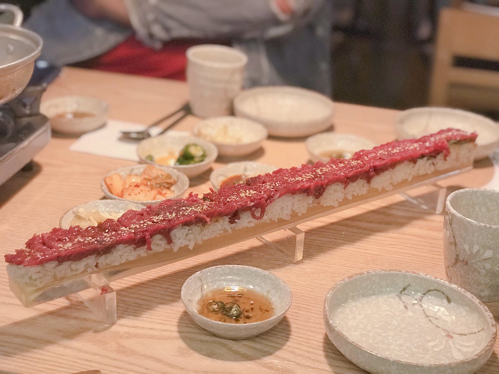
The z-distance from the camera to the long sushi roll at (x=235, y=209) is 788 mm.
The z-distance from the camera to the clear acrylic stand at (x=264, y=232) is 826 mm.
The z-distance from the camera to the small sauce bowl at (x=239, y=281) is 774 mm.
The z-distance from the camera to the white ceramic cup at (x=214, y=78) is 1152 mm.
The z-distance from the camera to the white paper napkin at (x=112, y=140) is 1081 mm.
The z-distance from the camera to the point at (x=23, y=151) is 931 mm.
